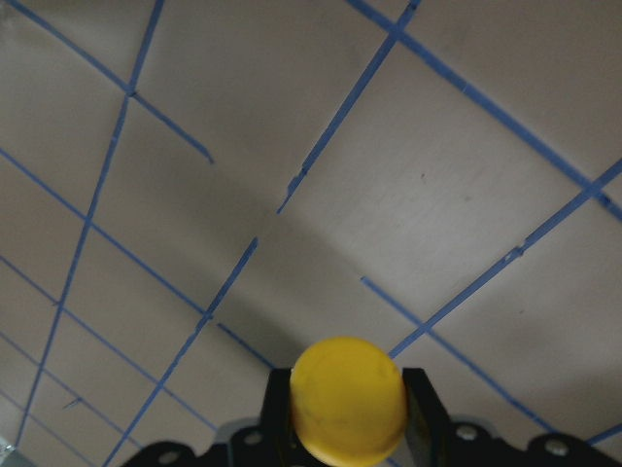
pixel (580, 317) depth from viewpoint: 19.5 in
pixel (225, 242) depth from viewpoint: 24.9 in
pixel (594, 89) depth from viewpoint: 15.5 in
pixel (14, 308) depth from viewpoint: 36.3 in
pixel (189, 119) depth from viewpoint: 22.1 in
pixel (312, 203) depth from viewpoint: 21.7 in
